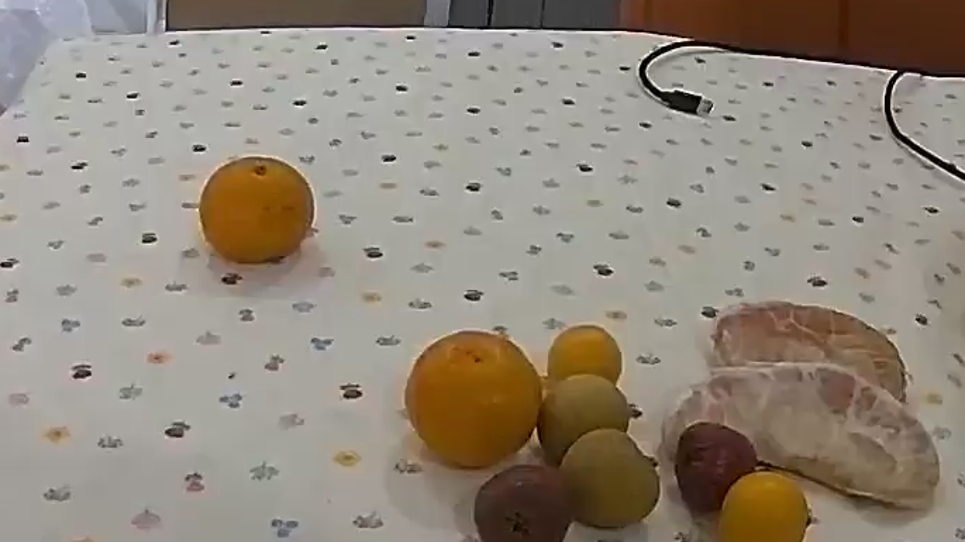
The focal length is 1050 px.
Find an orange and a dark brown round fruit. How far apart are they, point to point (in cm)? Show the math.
Orange: pixel (471, 392), depth ≈ 28.9 cm
Dark brown round fruit: pixel (526, 507), depth ≈ 26.6 cm
Difference across the image ≈ 3.2 cm
Depth difference = 28.9 - 26.6 = 2.3 cm
Distance = √(difference across the image² + depth difference²) = √(3.2² + 2.3²) = 3.9 cm
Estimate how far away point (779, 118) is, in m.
0.562
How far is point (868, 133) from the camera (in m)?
0.567
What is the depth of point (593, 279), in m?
0.400
